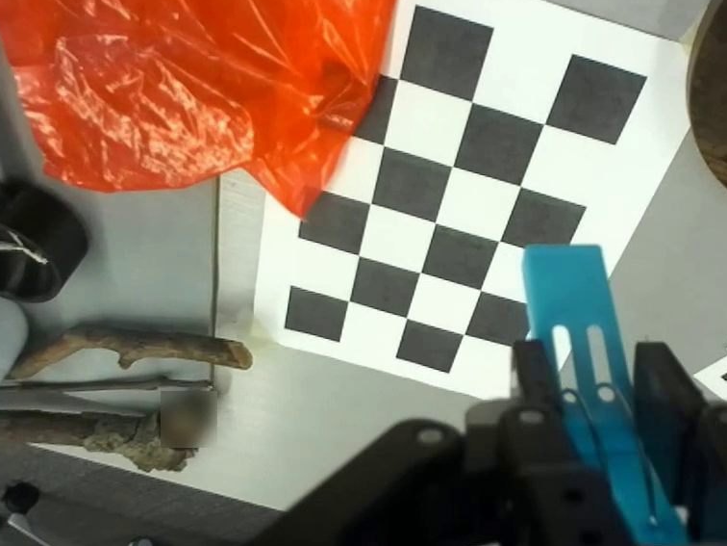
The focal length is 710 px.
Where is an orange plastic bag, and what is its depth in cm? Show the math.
Position in the image: (195, 53)
Endpoints: (17, 81), (375, 81)
Apparent size = 375 - 17 = 358 px
Physical size: about 18.9 cm
Distance = focal length * physical size / apparent size = 710 * 18.9 / 358 = 37.5 cm
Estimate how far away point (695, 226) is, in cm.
40.3
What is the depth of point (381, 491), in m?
0.105
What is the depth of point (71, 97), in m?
0.376
